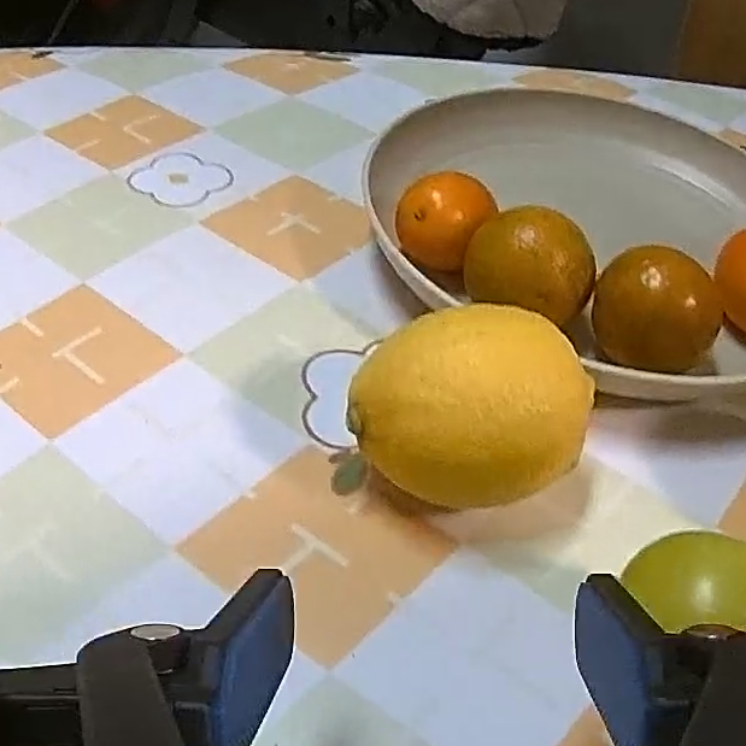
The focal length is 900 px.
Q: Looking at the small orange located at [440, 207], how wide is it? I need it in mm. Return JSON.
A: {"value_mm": 29}
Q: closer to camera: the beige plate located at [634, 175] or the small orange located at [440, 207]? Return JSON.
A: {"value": "small orange"}
